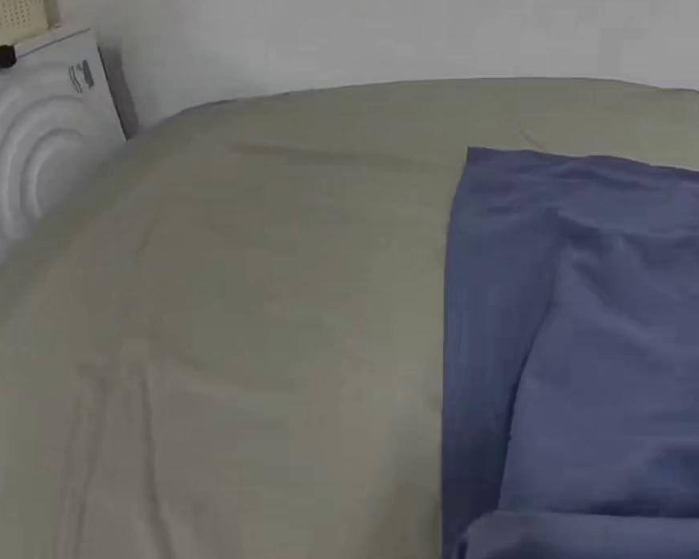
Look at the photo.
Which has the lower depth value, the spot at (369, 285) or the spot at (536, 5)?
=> The spot at (369, 285)
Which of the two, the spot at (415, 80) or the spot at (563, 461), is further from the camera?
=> The spot at (415, 80)
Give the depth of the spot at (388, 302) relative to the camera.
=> Around 28.9 cm
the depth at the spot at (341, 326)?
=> Around 27.9 cm
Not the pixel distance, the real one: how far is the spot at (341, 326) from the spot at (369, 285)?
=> Around 4.1 cm
